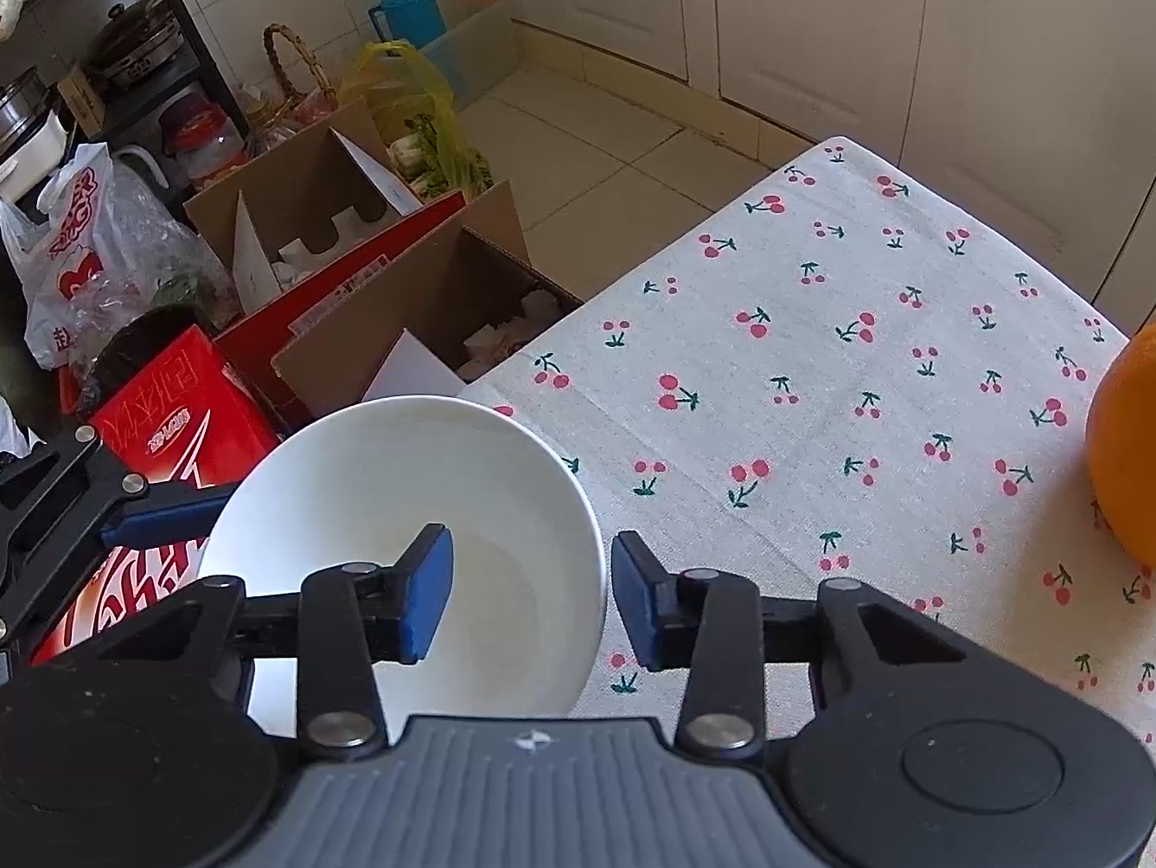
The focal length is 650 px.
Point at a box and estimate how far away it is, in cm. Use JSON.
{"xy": [465, 278], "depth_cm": 67.2}
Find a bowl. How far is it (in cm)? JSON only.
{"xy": [354, 485], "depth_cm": 17.5}
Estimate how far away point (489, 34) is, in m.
1.337
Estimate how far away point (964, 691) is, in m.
0.053
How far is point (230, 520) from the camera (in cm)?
16.0
